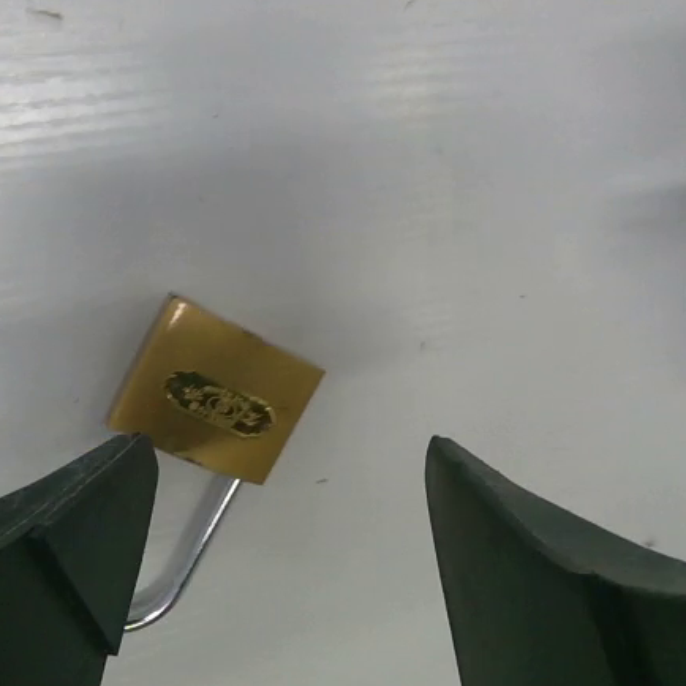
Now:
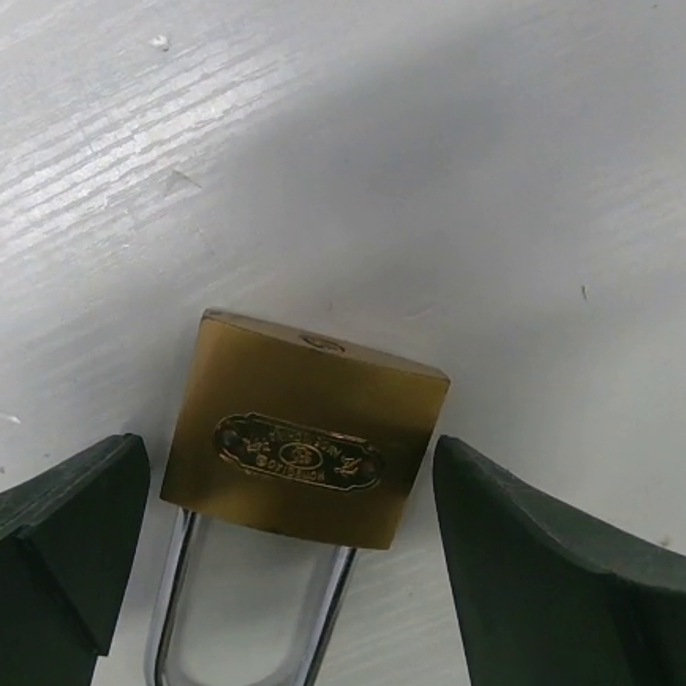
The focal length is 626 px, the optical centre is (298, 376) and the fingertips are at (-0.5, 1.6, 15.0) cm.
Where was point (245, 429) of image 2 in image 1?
[187, 381]
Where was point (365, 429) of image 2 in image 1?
[268, 394]
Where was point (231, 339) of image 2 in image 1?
[192, 315]
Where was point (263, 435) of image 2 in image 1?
[198, 388]
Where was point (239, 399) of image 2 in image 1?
[191, 356]
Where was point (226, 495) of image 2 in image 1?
[163, 429]
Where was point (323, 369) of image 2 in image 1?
[248, 348]
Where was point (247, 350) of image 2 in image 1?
[201, 325]
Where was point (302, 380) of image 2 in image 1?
[236, 352]
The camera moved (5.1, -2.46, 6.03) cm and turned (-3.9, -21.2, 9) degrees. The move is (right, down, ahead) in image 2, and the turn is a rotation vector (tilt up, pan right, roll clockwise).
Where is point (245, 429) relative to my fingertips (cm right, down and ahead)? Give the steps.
Match in image 1: (187, 381)
Lens distortion: small
With the camera's turn undone = (187, 381) rotated by (3.9, 21.2, -9) degrees = (419, 337)
Shift in x = 419 − 245 = 174 px
Pixels from centre = 419 − 298 = 121 px
Depth = (focal length × move right − pixels from centre × move ahead) / shift = (626 × 5.1 − 121 × 6.03) / 174 = (3192.6 − 729.63) / 174 = 2462.97 / 174 = 14.2 cm
Right of the camera = (x − centre x) × depth / focal length = (245 − 298) × 14.2 / 626 = -1.2 cm
Down from the camera = (y − centre y) × depth / focal length = (429 − 376) × 14.2 / 626 = 1.2 cm
From the fingertips = (right, down, depth) − fingertips = (-1.2, 1.2, 14.2) − (-0.5, 1.6, 15.0) = (-0.7, -0.4, -0.8) cm
Between the fingers? yes
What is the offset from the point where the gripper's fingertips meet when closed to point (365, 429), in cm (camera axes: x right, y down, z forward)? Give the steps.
Match in image 1: (268, 394)
Lens distortion: small
With the camera's turn undone = (268, 394) rotated by (3.9, 21.2, -9) degrees = (506, 337)
Shift in x = 506 − 365 = 141 px
Pixels from centre = 506 − 298 = 208 px
Depth = (focal length × move right − pixels from centre × move ahead) / shift = (626 × 5.1 − 208 × 6.03) / 141 = (3192.6 − 1254.24) / 141 = 1938.36 / 141 = 13.7 cm
Right of the camera = (x − centre x) × depth / focal length = (365 − 298) × 13.7 / 626 = 1.5 cm
Down from the camera = (y − centre y) × depth / focal length = (429 − 376) × 13.7 / 626 = 1.2 cm
From the fingertips = (right, down, depth) − fingertips = (1.5, 1.2, 13.7) − (-0.5, 1.6, 15.0) = (2.0, -0.4, -1.3) cm
Between the fingers? maybe
